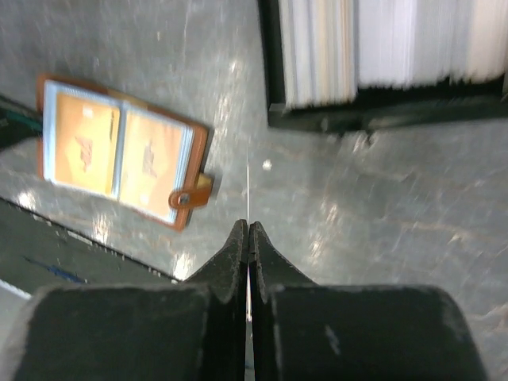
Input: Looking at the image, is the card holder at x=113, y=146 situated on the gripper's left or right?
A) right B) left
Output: B
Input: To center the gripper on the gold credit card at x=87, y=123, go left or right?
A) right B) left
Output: B
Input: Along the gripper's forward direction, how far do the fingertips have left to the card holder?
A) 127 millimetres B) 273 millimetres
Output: A
